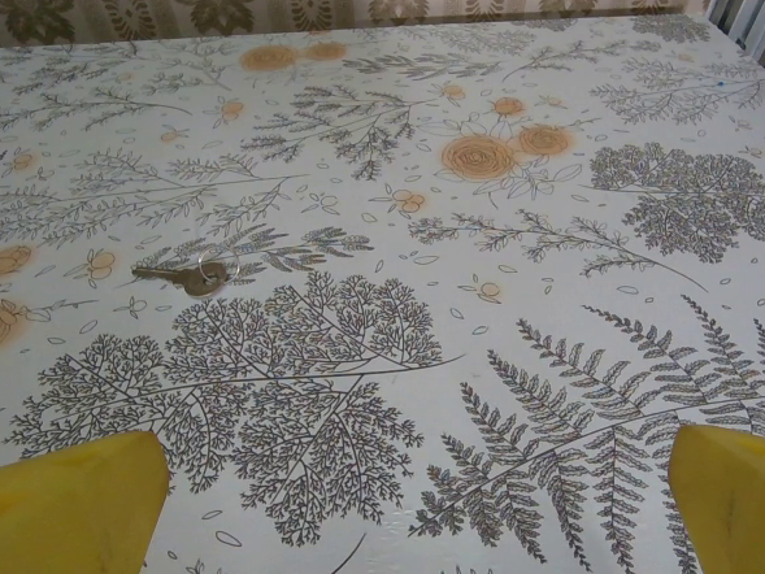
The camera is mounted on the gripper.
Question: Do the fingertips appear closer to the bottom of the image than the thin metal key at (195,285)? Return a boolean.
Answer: true

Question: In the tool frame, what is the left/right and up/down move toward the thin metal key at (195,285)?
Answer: left: 9.4 centimetres, then down: 3.1 centimetres

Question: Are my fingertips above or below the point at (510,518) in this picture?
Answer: above

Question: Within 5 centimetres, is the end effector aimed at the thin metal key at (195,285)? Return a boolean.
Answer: false

